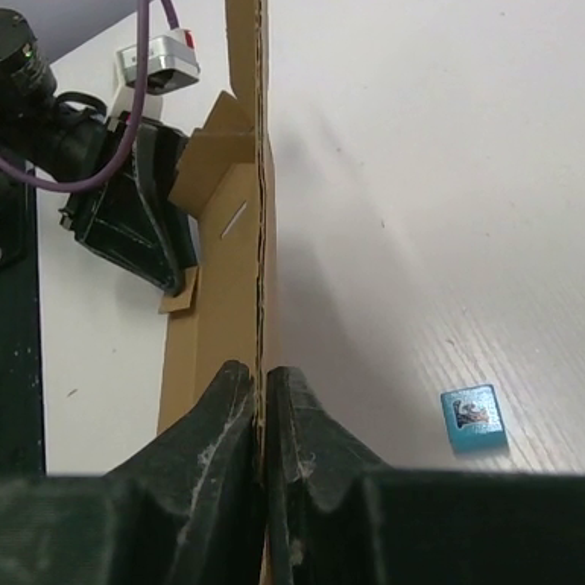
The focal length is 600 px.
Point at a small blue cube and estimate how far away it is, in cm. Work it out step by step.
Pixel: (474, 420)
Opposite edges: (466, 389), (480, 448)
Size in pixels = √((480 - 466)² + (448 - 389)²) = 61 px
Real size ≈ 3.2 cm
Distance = focal length · real size / size in pixels = 600 · 3.2 / 61 = 31.5 cm
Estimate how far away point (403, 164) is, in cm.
44.8
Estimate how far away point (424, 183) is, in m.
0.432
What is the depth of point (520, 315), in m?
0.354
